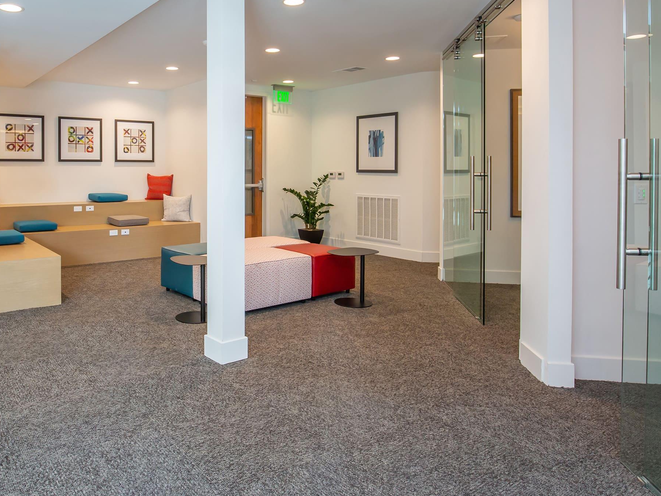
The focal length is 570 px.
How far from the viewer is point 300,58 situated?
19.7 feet

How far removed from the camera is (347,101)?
7.88 metres

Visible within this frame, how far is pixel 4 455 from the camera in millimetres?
2257

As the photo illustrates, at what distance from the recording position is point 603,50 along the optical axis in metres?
2.98

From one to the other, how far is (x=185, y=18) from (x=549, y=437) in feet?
12.6

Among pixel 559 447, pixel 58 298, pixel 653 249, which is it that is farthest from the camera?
pixel 58 298

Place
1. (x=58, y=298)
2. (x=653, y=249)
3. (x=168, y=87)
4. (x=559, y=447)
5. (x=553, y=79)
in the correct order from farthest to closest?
1. (x=168, y=87)
2. (x=58, y=298)
3. (x=553, y=79)
4. (x=559, y=447)
5. (x=653, y=249)

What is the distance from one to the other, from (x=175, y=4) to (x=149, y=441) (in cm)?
302

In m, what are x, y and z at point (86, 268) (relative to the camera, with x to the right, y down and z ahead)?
(-2.85, 0.24, 6.59)

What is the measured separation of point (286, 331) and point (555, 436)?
2049mm

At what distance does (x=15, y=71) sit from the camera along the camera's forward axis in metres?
5.98

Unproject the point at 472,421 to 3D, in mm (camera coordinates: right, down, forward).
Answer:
(652, 794, 2622)

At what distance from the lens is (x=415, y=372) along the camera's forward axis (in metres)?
3.25

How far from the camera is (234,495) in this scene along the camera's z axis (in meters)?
2.00

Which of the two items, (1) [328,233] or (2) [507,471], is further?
(1) [328,233]

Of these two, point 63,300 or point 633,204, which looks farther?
point 63,300

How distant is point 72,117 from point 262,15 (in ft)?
14.5

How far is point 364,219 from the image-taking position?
7785 mm

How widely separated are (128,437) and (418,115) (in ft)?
18.0

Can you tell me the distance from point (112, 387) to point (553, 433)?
7.17ft

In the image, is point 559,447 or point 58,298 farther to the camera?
point 58,298

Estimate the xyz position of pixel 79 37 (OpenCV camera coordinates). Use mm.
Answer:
(-2021, -1695, 4498)

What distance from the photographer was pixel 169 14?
168 inches
